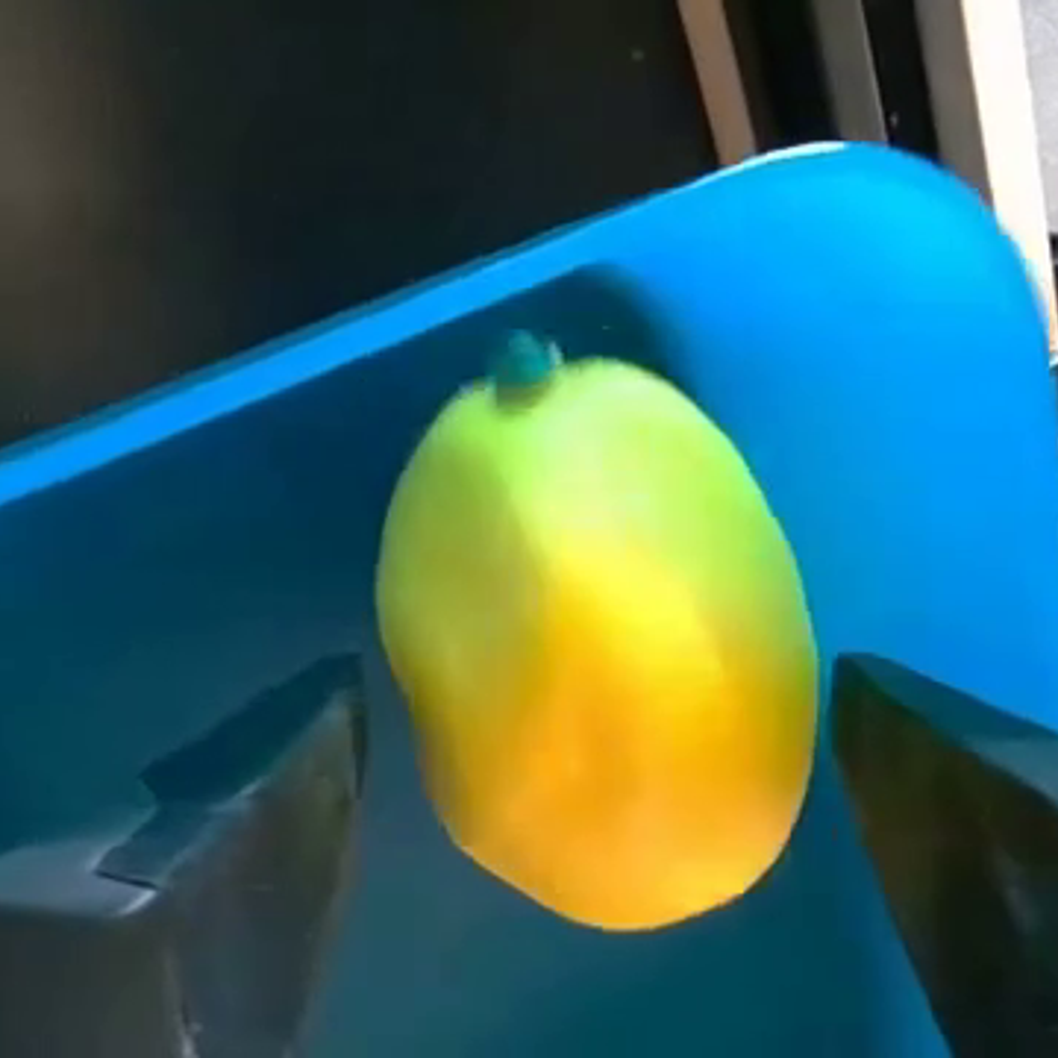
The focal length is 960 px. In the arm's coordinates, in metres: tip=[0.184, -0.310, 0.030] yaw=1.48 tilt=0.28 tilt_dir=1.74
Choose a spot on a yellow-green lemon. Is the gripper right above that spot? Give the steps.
Yellow-green lemon: at (595, 636)
Going straight down, the gripper lands at: (618, 695)
Gap right in the image ≈ -0.007 m
Gap up in the image ≈ 0.013 m
Image right, in the arm's axes = (cos(yaw), sin(yaw)) = (cos(1.48), sin(1.48)) = (0.091, 0.996)
Image up, in the arm's axes = (-sin(yaw), cos(yaw)) = (-0.996, 0.091)
Move = gap right · image right + gap up · image up = -0.007 · (0.091, 0.996) + 0.013 · (-0.996, 0.091) = (-0.014, -0.006) m
New position = tip + move = (0.184, -0.310) + (-0.014, -0.006) = (0.170, -0.316) m
Length of the move = √((-0.014)² + (-0.006)²) = 0.015 m
Lined up (within 0.02 m)? 0.015 < 0.02, so yes
